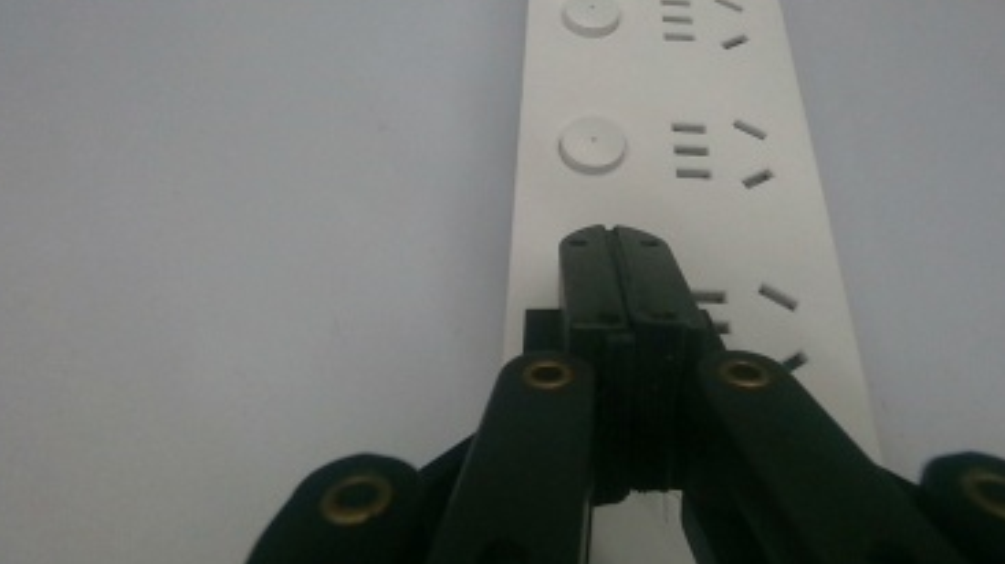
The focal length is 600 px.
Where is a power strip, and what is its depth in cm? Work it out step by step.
Pixel: (664, 146)
Endpoints: (518, 186), (817, 186)
Span in pixels = 817 - 518 = 299 px
Physical span ≈ 6.5 cm
Depth = focal length · physical span / span in pixels = 600 · 6.5 / 299 = 13.0 cm
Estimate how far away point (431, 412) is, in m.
0.133
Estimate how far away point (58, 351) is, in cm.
13.6
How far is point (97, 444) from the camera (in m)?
0.127
